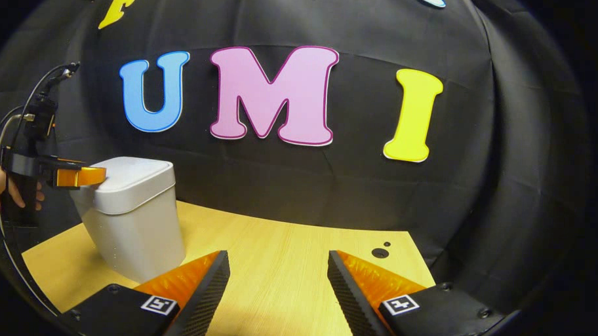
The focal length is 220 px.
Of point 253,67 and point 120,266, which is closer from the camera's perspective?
point 120,266

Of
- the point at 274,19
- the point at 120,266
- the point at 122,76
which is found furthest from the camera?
the point at 122,76

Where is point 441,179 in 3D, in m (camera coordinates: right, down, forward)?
(0.475, 0.042, 0.575)

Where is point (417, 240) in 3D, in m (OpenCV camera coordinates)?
(0.468, 0.316, 0.674)

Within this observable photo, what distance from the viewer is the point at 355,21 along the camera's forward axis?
429 mm

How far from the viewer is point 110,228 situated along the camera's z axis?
24.7 centimetres

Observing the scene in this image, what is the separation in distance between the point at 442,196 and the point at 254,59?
76.4cm

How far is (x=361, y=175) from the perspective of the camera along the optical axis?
1.952 ft

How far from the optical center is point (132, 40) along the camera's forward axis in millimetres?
445

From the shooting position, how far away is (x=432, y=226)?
25.33 inches

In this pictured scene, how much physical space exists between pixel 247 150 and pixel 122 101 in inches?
21.70

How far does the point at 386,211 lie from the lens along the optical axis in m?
0.640

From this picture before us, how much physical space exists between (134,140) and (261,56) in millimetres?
586

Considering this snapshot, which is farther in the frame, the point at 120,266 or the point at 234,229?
the point at 234,229

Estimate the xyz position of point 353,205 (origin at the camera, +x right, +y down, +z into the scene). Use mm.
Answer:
(176, 134, 641)

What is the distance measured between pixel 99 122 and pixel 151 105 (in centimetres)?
32.4

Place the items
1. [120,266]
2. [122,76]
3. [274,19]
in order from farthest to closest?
1. [122,76]
2. [274,19]
3. [120,266]

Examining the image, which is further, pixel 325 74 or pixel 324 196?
pixel 324 196

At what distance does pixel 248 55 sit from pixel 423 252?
1.014 meters

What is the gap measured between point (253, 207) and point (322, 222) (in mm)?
243

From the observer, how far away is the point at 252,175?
2.071 feet

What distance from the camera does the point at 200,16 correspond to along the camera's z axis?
430 millimetres

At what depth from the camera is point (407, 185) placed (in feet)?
1.946
